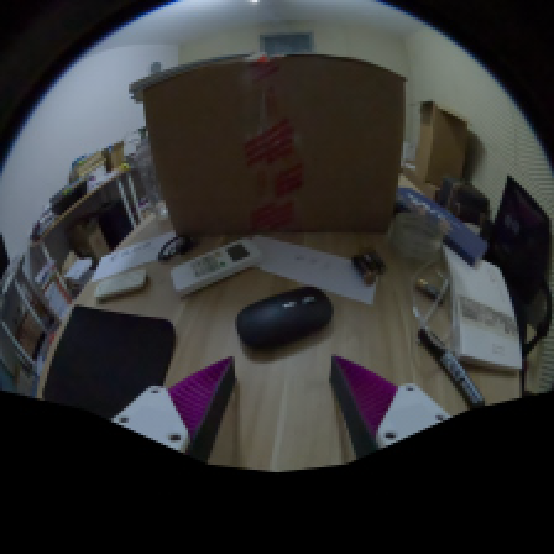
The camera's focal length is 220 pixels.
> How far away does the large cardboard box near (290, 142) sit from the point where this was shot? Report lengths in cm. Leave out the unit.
26.0
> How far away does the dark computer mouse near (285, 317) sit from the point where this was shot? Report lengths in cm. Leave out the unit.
20.9
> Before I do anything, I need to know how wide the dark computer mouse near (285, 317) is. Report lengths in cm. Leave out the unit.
4.9
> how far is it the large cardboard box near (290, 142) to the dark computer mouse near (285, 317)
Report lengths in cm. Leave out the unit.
23.4
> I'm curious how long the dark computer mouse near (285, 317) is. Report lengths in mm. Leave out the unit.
99
